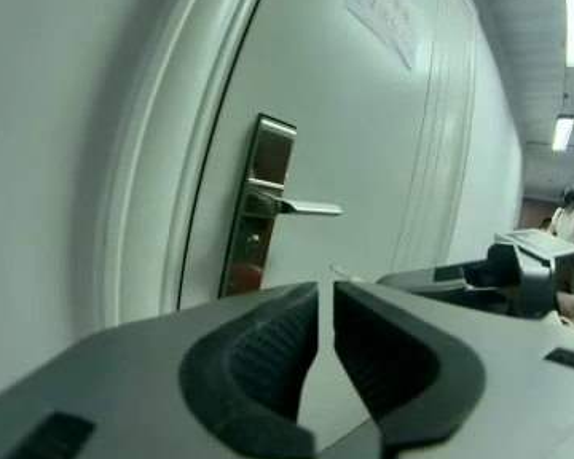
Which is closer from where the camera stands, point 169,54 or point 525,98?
point 169,54

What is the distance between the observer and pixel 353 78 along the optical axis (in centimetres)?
40.1

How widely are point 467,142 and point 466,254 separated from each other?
719 millimetres

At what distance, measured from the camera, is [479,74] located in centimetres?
81.7

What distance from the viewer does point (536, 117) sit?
1.820m

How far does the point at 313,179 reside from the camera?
42.7 cm

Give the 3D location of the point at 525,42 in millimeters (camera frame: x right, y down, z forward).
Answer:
(1864, -1364, 932)

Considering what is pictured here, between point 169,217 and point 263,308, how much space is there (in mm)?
271

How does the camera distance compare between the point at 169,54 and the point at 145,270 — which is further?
the point at 145,270

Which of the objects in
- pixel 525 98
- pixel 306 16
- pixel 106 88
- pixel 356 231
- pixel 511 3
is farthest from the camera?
pixel 525 98

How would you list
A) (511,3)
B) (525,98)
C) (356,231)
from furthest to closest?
(525,98) → (511,3) → (356,231)

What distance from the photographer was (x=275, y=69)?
1.046 ft

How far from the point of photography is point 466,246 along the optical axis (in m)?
1.146

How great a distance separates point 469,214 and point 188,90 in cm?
135.9

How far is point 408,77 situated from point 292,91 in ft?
1.266

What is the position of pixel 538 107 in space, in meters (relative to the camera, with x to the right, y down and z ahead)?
(2.919, -1.246, 1.635)

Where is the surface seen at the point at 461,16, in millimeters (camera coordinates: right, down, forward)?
(730, -870, 584)

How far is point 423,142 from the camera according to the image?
606 millimetres

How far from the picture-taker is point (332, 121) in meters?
0.409

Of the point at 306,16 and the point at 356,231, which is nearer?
the point at 306,16

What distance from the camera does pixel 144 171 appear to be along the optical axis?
0.269 metres

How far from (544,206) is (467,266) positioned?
5.530 meters

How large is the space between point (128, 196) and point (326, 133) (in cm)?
32.8
